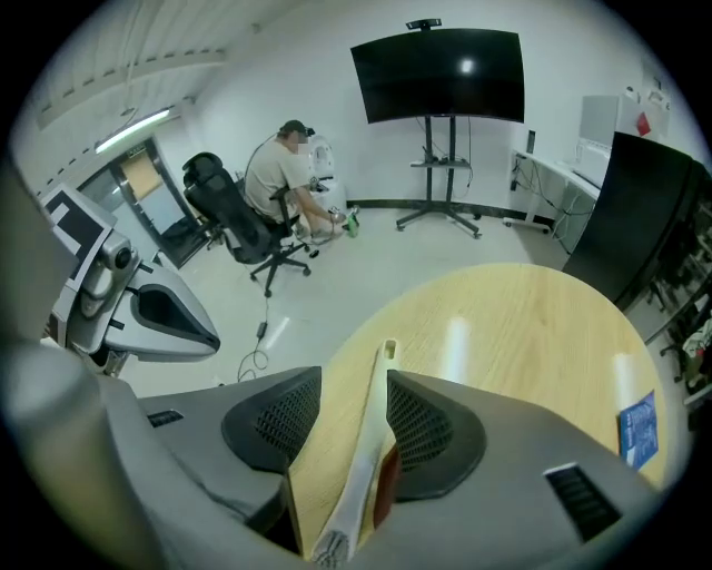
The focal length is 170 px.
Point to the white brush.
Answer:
(363, 445)

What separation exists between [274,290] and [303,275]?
0.40m

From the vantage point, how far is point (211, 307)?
2054mm

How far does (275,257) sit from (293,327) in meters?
0.98

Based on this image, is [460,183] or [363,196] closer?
[460,183]

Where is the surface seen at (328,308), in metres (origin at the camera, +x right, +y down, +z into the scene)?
(-0.192, 0.202, 1.635)

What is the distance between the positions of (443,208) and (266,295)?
2.77 meters

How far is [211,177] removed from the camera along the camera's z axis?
1142 mm

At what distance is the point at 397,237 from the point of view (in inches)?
84.22

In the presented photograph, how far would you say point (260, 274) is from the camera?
225.3 cm

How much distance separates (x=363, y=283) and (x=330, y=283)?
0.36 m

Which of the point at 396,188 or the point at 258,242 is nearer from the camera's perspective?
the point at 258,242

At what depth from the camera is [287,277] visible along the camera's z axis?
2.06m

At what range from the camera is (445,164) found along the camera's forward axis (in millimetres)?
1538

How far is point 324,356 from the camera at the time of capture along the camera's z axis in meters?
1.34

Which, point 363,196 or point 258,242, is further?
point 363,196

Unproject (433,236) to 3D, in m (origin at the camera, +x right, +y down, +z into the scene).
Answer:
(1.130, -0.690, 2.027)

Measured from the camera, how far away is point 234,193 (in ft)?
4.49
